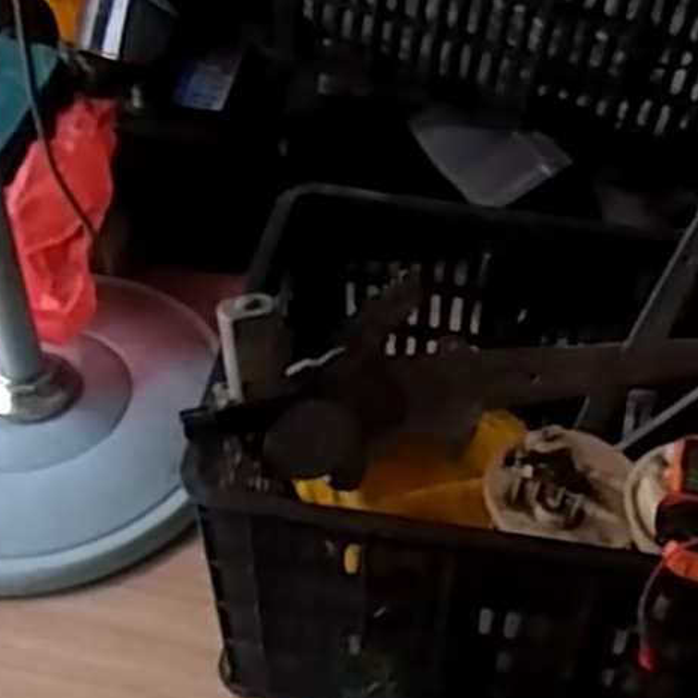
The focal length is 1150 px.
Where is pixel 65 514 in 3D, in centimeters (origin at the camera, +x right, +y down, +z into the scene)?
(-26.1, 15.4, 107.7)

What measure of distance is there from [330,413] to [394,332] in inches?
2.97

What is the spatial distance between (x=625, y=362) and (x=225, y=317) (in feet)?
1.084

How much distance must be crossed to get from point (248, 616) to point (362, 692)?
10.8 cm

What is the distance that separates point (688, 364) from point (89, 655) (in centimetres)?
56.5

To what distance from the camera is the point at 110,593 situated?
104.2cm

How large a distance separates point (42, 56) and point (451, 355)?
28.11 inches

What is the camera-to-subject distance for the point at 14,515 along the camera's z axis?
107.5 centimetres

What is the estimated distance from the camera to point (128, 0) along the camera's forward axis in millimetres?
1246

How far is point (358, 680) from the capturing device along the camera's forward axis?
0.879m

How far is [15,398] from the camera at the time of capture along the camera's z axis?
44.93 inches

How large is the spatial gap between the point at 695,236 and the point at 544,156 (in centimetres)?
27.9

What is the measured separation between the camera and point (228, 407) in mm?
781

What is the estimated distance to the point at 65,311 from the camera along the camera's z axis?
3.736ft

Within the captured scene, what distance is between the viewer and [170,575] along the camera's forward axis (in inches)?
41.64

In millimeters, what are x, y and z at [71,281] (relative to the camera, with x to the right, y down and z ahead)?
(-271, -65, 1154)

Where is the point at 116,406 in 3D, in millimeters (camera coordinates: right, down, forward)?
(-236, 59, 1189)

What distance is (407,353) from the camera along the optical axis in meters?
0.821
